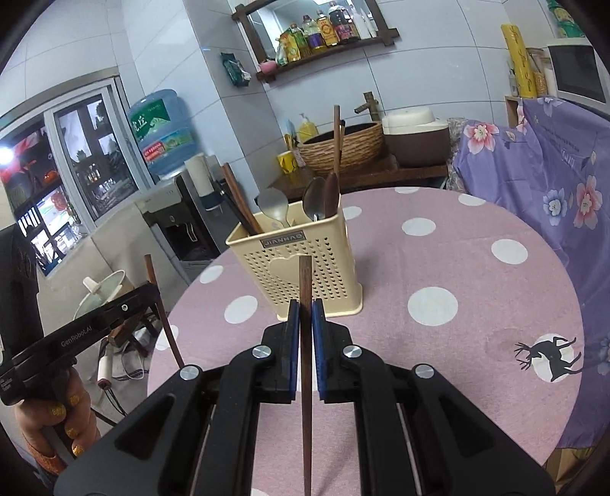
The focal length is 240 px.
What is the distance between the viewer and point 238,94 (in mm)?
927

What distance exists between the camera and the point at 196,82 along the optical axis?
31.31 inches

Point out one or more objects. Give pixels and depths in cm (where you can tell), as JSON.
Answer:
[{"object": "darker brown chopstick", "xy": [305, 282], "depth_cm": 13.6}, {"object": "holder", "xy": [293, 266]}]

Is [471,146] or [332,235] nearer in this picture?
[332,235]

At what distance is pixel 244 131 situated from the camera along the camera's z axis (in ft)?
3.21

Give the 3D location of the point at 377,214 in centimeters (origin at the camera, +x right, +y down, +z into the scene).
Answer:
(17.1, -7.5, 52.9)

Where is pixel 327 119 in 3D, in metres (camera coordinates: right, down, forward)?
(0.121, -0.680, 1.125)

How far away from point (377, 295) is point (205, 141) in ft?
3.47

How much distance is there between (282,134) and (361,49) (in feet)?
2.22

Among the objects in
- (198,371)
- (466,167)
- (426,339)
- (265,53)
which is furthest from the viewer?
(265,53)

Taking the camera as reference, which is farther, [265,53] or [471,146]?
[265,53]

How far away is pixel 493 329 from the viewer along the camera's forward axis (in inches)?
8.08

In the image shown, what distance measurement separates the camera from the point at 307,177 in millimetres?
980

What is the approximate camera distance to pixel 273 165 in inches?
46.06

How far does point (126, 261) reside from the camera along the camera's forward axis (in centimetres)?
87.6

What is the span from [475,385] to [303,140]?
48.75 inches

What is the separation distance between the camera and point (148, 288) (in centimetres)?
16.4

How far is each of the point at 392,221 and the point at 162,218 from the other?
1.01 metres
